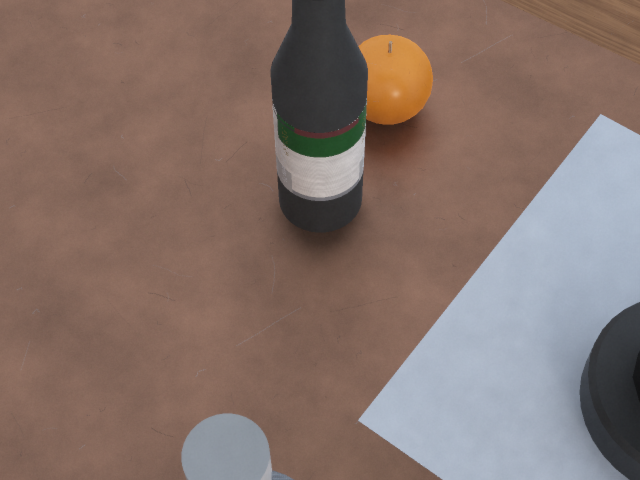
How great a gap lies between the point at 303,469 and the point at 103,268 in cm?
20.2

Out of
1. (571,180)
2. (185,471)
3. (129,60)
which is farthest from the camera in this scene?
(129,60)

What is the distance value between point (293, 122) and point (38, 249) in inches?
8.59

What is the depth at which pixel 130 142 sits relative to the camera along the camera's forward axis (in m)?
0.819

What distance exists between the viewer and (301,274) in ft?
2.487

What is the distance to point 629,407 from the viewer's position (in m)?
0.666

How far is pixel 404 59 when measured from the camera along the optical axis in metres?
0.782

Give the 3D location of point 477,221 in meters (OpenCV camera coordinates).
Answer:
(0.112, -0.013, 0.780)

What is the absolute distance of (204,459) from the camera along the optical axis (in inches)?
14.64

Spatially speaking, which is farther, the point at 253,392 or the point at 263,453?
the point at 253,392

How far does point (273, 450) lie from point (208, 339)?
0.090 meters

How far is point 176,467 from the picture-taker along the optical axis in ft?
2.247

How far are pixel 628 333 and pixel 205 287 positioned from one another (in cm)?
28.1

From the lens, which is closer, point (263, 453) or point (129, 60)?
point (263, 453)

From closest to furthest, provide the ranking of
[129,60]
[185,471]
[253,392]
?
[185,471]
[253,392]
[129,60]

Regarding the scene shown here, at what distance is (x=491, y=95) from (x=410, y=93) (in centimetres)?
8.8

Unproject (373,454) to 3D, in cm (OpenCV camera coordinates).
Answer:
(3.4, 13.4, 68.9)

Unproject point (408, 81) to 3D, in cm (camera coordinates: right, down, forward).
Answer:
(6.3, -11.3, 78.1)

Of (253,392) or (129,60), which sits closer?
(253,392)

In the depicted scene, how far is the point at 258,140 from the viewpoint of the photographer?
2.688 feet

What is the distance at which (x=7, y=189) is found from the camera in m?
0.797

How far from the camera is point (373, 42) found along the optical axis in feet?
2.603

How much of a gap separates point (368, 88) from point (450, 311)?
17.0 cm
